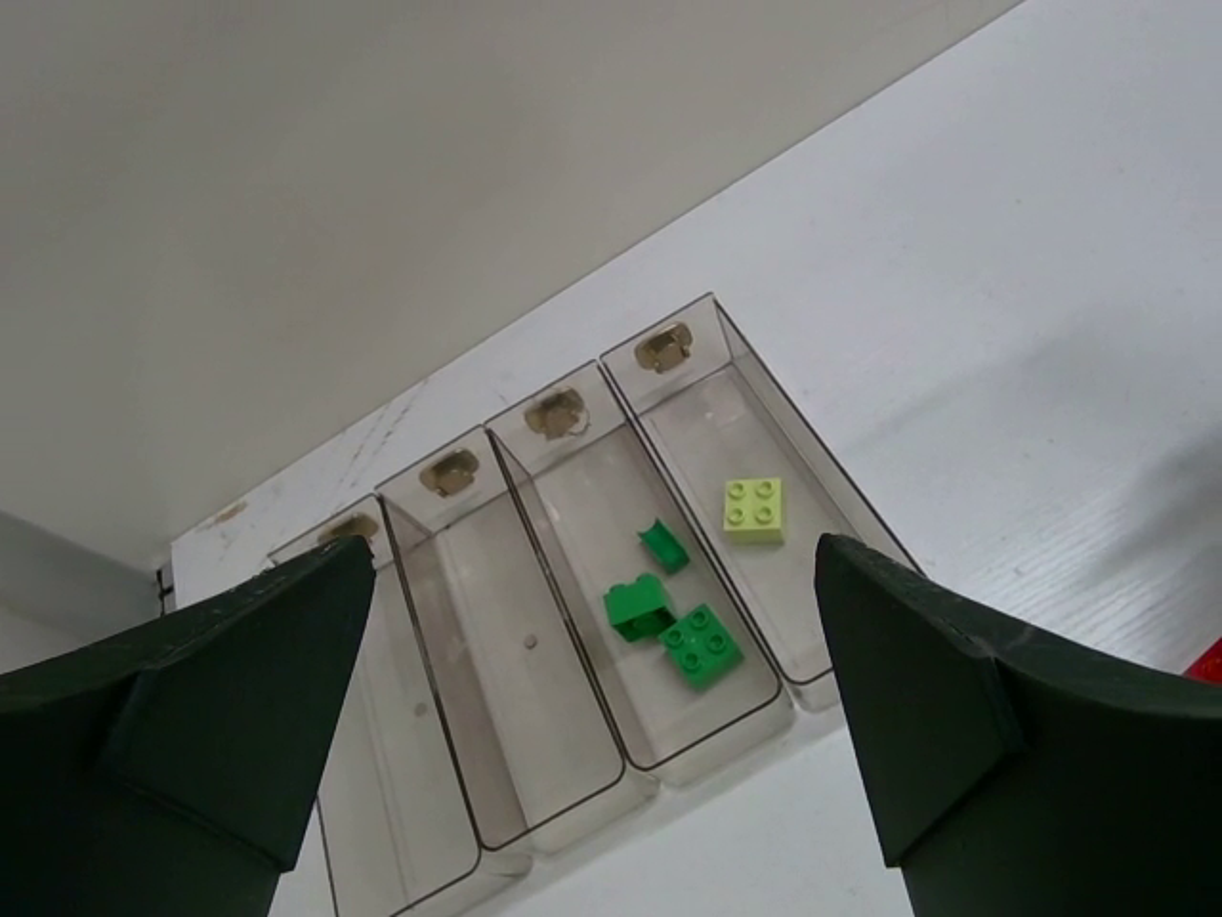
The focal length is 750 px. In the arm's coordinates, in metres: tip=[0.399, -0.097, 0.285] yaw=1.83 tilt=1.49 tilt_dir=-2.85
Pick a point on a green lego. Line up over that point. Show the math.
Green lego: pixel (701, 648)
Going straight down, the gripper lands at: (788, 796)
Gap right in the image ≈ -0.032 m
Gap up in the image ≈ 0.070 m
Image right, in the arm's axes = (cos(yaw), sin(yaw)) = (cos(1.83), sin(1.83)) = (-0.256, 0.967)
Image up, in the arm's axes = (-sin(yaw), cos(yaw)) = (-0.967, -0.256)
Move = gap right × image right + gap up × image up = -0.032 × (-0.256, 0.967) + 0.070 × (-0.967, -0.256) = (-0.059, -0.049) m
New position = tip + move = (0.399, -0.097) + (-0.059, -0.049) = (0.340, -0.146) m
Length of the move = √((-0.059)² + (-0.049)²) = 0.077 m
Already lined up (within 0.02 m)? 0.077 ≥ 0.02, so no
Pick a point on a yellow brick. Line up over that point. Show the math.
Yellow brick: pixel (753, 520)
Going straight down, the gripper lands at: (788, 796)
Gap right in the image ≈ 0.001 m
Gap up in the image ≈ 0.138 m
Image right, in the arm's axes = (cos(yaw), sin(yaw)) = (cos(1.83), sin(1.83)) = (-0.256, 0.967)
Image up, in the arm's axes = (-sin(yaw), cos(yaw)) = (-0.967, -0.256)
Move = gap right × image right + gap up × image up = 0.001 × (-0.256, 0.967) + 0.138 × (-0.967, -0.256) = (-0.134, -0.034) m
New position = tip + move = (0.399, -0.097) + (-0.134, -0.034) = (0.265, -0.131) m
Length of the move = √((-0.134)² + (-0.034)²) = 0.138 m
Already lined up (within 0.02 m)? 0.138 ≥ 0.02, so no
